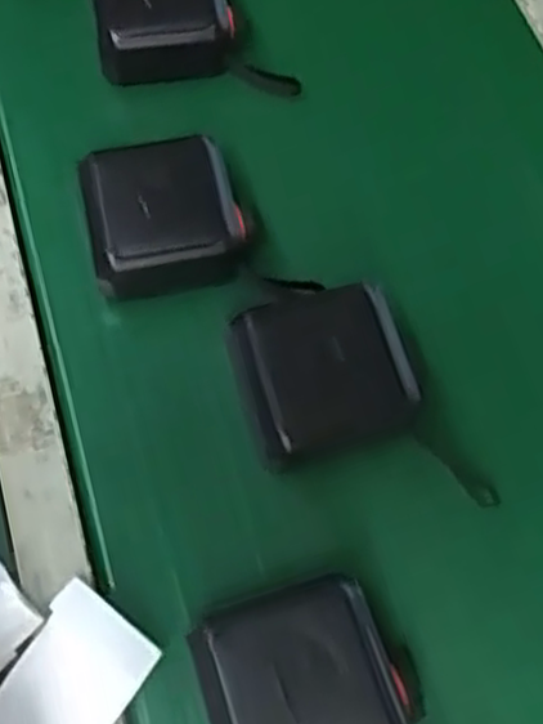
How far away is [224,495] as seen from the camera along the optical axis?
1.955ft

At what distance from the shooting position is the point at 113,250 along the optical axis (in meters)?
0.529

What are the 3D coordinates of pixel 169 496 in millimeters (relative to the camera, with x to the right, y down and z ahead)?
(-68, 82, 602)

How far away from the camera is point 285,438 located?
51.5cm

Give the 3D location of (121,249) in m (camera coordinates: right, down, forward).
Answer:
(-0.090, -0.068, 0.530)

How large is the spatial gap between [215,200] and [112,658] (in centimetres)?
25.7

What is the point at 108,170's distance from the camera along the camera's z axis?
0.549 m

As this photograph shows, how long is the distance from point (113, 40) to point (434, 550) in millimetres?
389

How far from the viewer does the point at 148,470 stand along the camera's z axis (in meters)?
0.605

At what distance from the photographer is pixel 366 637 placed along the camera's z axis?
48.2 cm

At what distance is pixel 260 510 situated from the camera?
59.3 cm

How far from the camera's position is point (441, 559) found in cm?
61.7

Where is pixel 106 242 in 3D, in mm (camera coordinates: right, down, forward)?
(-100, -72, 535)

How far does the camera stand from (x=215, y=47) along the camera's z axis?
601 millimetres

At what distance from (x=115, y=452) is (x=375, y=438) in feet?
0.573
